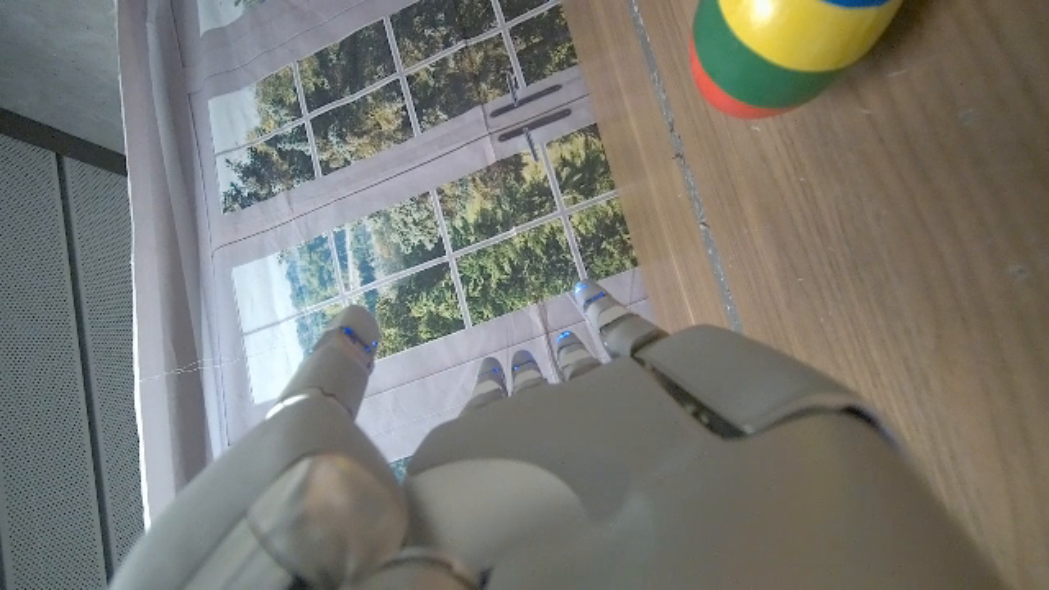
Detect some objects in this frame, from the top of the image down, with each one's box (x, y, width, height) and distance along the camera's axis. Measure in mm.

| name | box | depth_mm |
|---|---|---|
| colorful striped toy | [690, 0, 213, 118] | 122 |
| window print curtain | [118, 0, 529, 513] | 633 |

